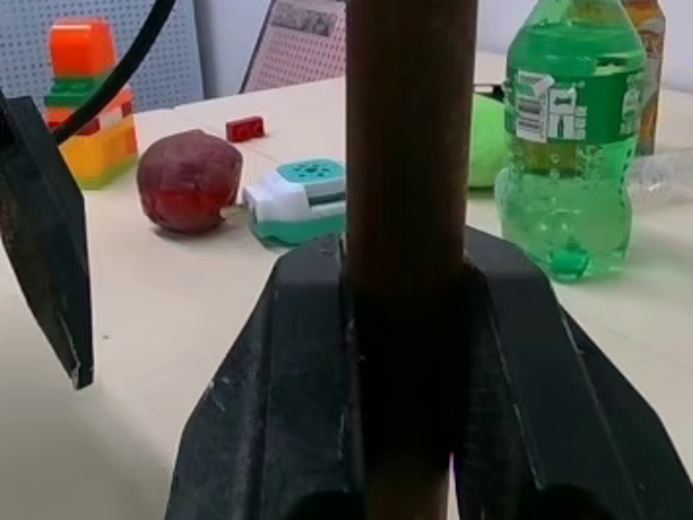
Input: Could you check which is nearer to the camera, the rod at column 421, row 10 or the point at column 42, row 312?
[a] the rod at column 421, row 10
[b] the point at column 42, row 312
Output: a
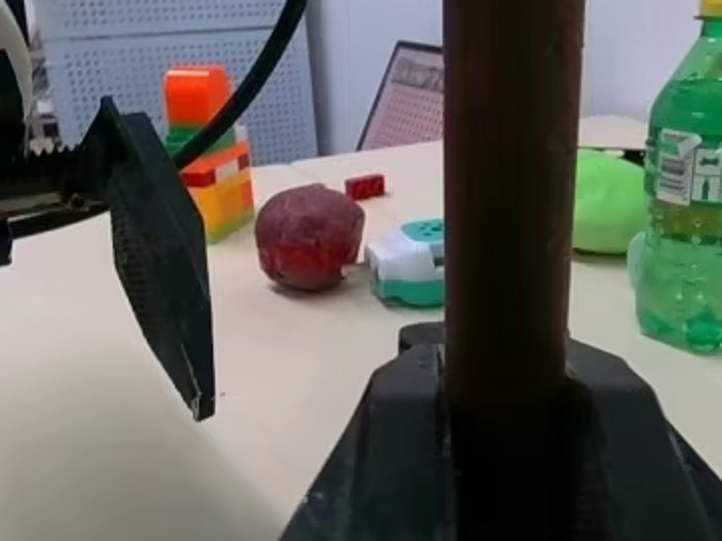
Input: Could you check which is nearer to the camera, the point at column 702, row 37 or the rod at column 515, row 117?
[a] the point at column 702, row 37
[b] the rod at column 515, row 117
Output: b
